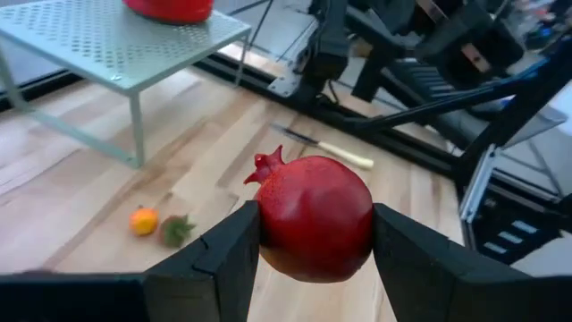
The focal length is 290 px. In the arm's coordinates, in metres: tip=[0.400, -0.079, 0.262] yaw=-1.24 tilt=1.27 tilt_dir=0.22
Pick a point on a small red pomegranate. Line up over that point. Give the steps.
Small red pomegranate: pixel (313, 196)
Spot straight below the gripper: (315, 214)
Error right in the picture ≈ -0.007 m
Error up in the picture ≈ -0.005 m (measured parallel to the ground, though from here the point appears above the landing spot)
Picture right, in the arm's axes = (cos(yaw), sin(yaw)) = (cos(-1.24), sin(-1.24)) = (0.325, -0.946)
Picture up, in the arm's axes = (-sin(yaw), cos(yaw)) = (0.946, 0.325)
Move = error right * picture right + error up * picture up = -0.007 * (0.325, -0.946) + (-0.005) * (0.946, 0.325) = (-0.007, 0.005) m
Target = tip + move = (0.400, -0.079) + (-0.007, 0.005) = (0.393, -0.074) m
Distance to move = sqrt((-0.007)^2 + 0.005^2) = 0.009 m
Lined up already (within 0.02 m)? 0.009 < 0.02, so yes
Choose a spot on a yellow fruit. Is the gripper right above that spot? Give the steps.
Yellow fruit: pixel (144, 223)
Spot straight below the gripper: (315, 214)
Error right in the picture ≈ -0.106 m
Error up in the picture ≈ 0.141 m (measured parallel to the ground, though from here the point appears below the landing spot)
Picture right, in the arm's axes = (cos(yaw), sin(yaw)) = (cos(-1.24), sin(-1.24)) = (0.325, -0.946)
Picture up, in the arm's axes = (-sin(yaw), cos(yaw)) = (0.946, 0.325)
Move = error right * picture right + error up * picture up = -0.106 * (0.325, -0.946) + 0.141 * (0.946, 0.325) = (0.099, 0.146) m
Target = tip + move = (0.400, -0.079) + (0.099, 0.146) = (0.499, 0.067) m
Distance to move = sqrt(0.099^2 + 0.146^2) = 0.176 m
Lined up (within 0.02 m)? 0.176 >= 0.02, so no
